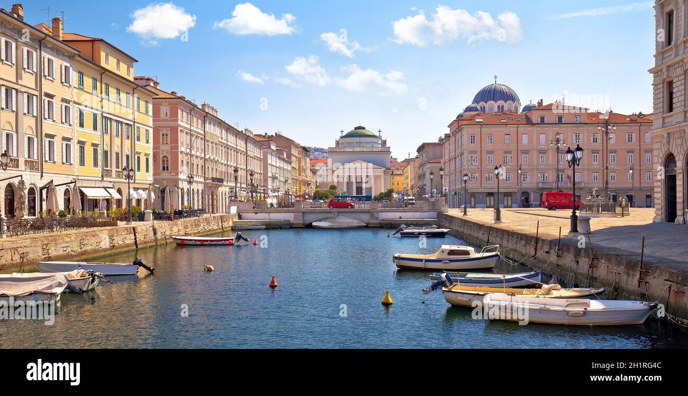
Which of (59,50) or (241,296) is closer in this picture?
(241,296)

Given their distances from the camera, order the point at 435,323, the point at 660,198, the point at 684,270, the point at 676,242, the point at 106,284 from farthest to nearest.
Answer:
the point at 660,198 → the point at 106,284 → the point at 676,242 → the point at 435,323 → the point at 684,270

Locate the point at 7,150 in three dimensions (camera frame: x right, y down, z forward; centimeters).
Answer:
(-2474, -348, 3803)

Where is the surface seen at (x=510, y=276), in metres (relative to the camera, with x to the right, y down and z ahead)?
(8.45, 3.99, 26.30)

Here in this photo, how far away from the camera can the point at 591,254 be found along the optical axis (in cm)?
2392

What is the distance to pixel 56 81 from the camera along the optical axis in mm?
44438

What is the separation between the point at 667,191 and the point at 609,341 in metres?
24.9

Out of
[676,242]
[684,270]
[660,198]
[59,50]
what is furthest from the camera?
[59,50]

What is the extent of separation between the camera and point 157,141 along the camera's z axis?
7338cm

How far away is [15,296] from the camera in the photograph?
22781 millimetres

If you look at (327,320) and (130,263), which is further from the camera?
(130,263)

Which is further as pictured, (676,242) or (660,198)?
(660,198)

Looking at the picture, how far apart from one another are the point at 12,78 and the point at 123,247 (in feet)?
49.3

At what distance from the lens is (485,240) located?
46.1 m

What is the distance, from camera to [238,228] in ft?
246

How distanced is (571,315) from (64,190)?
4282 centimetres

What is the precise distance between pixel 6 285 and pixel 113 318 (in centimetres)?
592

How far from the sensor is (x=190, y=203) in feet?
244

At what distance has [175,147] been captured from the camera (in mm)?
72938

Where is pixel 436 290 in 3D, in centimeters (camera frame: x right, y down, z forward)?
(489, 487, 2728)

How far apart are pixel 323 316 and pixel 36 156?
32.0m

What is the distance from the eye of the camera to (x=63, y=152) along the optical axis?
4572 cm
